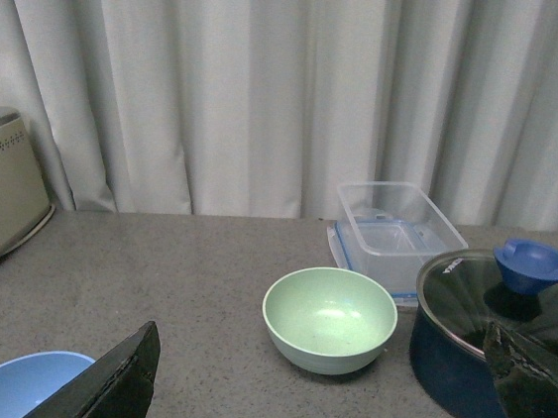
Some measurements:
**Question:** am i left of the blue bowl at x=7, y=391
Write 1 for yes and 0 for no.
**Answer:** 0

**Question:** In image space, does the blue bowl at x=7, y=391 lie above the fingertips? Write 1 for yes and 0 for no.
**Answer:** 0

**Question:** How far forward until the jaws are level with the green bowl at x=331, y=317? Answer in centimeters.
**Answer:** ~27.1 cm

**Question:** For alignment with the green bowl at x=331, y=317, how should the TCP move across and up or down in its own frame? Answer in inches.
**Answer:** right by 1.9 in / down by 9.0 in

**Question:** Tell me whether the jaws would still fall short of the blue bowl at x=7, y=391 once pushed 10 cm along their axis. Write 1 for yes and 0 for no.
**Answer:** 1

